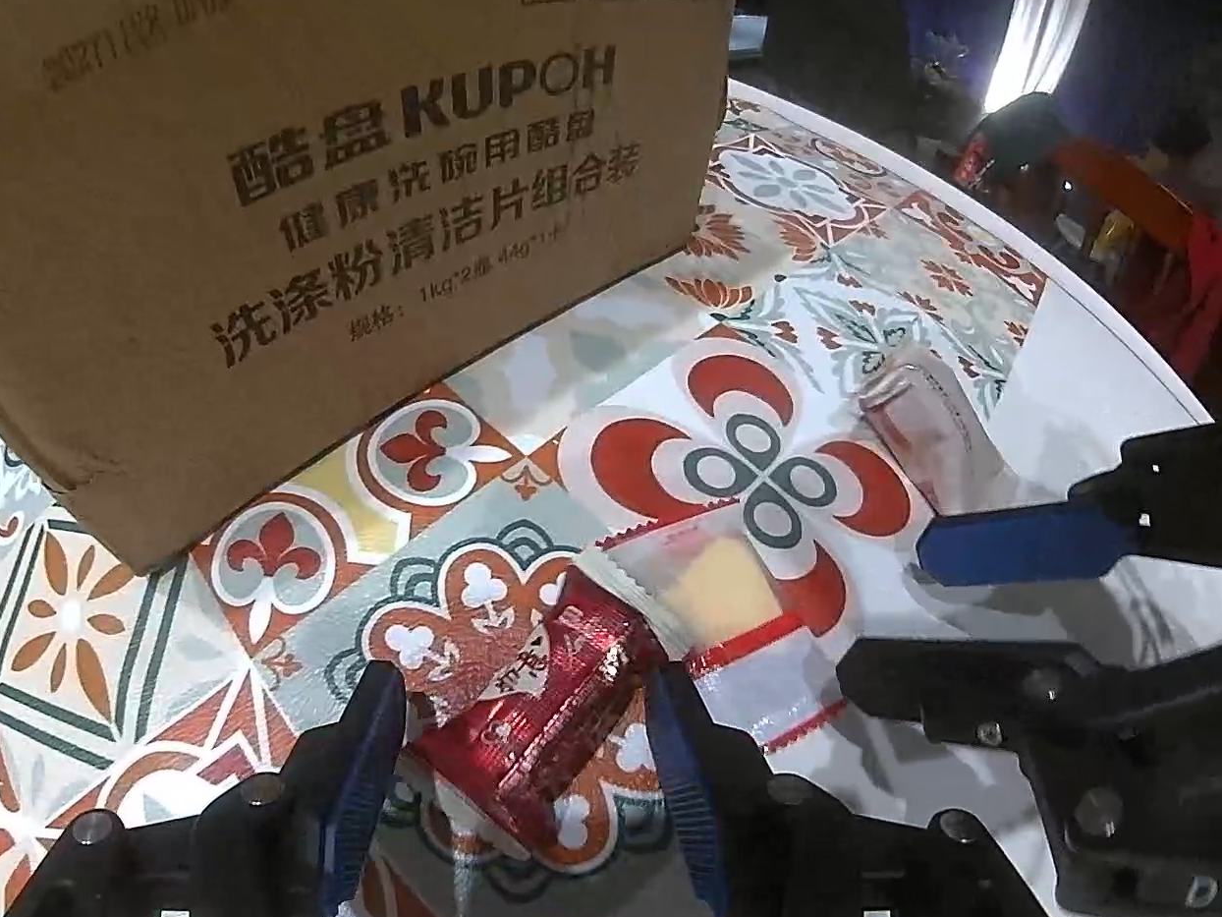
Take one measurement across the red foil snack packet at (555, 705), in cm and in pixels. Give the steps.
Real size: about 5.3 cm
Endpoints: (469, 804), (639, 611)
Size in the image = sqrt((639 - 469)^2 + (804 - 611)^2) = 257 px
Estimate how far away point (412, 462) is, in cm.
16.7
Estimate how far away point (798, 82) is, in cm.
109.1
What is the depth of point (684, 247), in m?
0.223
